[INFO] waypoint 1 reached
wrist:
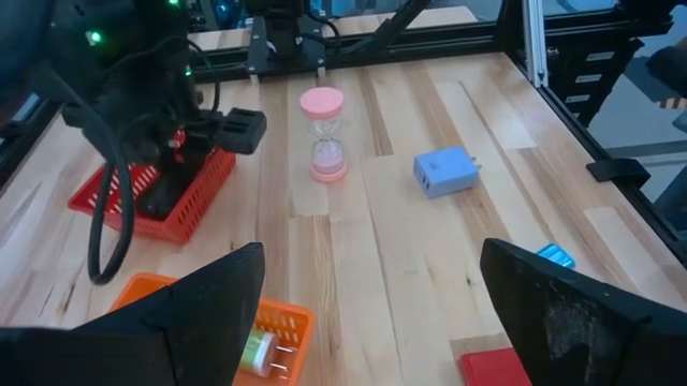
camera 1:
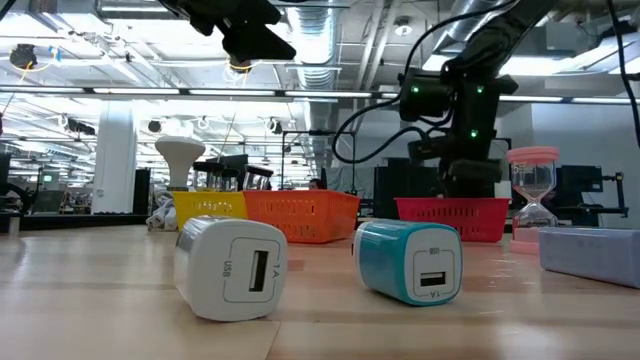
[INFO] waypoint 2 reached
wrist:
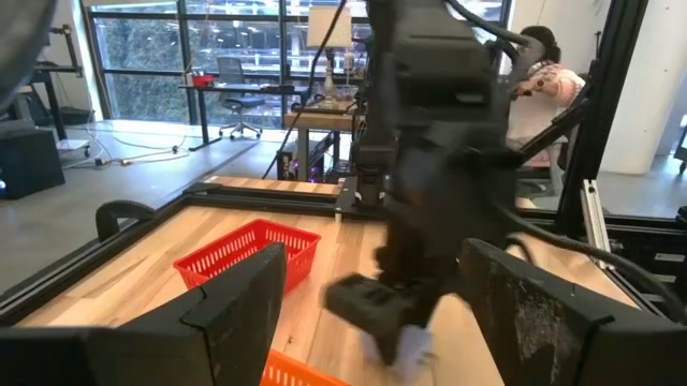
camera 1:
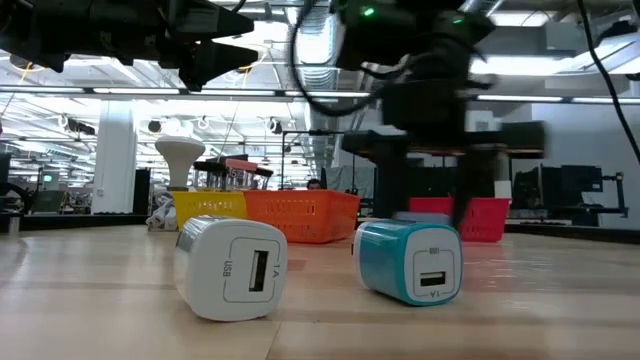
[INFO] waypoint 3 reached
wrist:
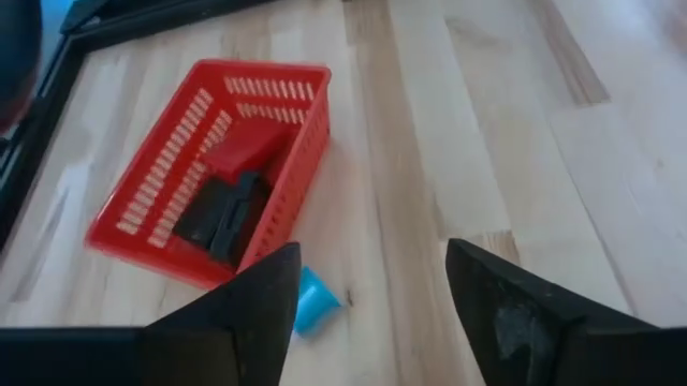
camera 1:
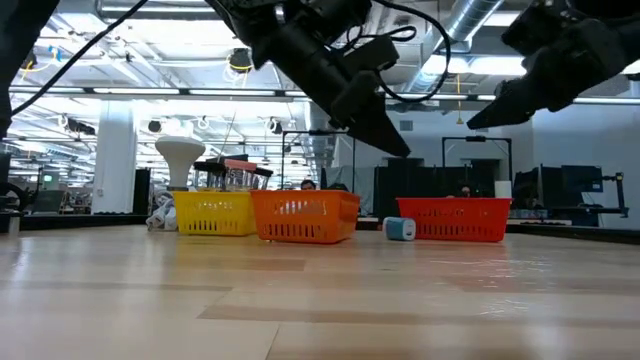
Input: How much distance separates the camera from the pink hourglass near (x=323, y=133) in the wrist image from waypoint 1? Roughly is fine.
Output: 37 centimetres
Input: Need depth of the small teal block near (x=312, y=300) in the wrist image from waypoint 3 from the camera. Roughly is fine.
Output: 19 centimetres
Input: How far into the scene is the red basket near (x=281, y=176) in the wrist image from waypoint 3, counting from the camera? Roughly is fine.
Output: 20 centimetres
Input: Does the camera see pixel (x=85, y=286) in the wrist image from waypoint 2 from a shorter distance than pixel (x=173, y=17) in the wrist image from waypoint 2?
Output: yes
